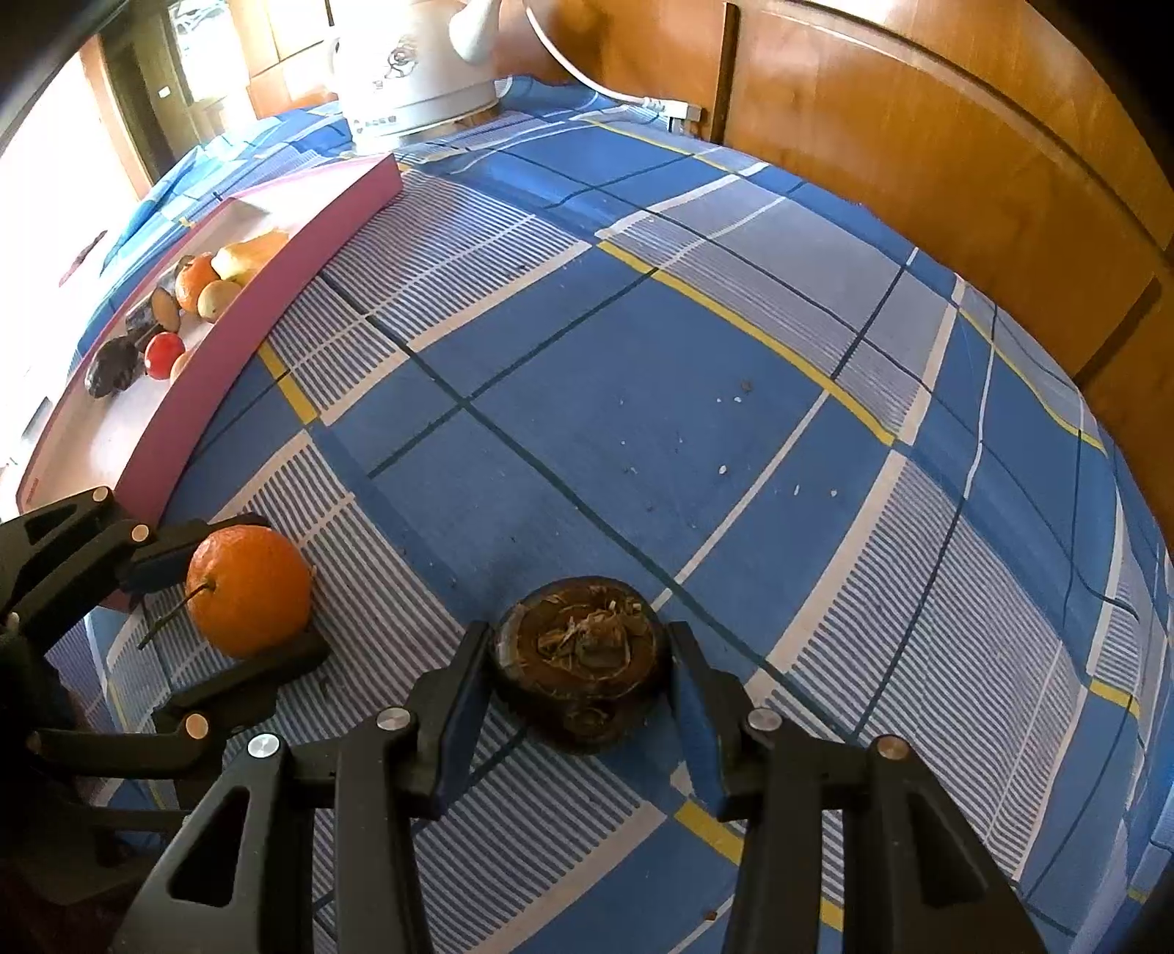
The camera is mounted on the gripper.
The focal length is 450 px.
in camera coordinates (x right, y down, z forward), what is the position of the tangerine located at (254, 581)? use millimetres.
(-88, 19, 99)
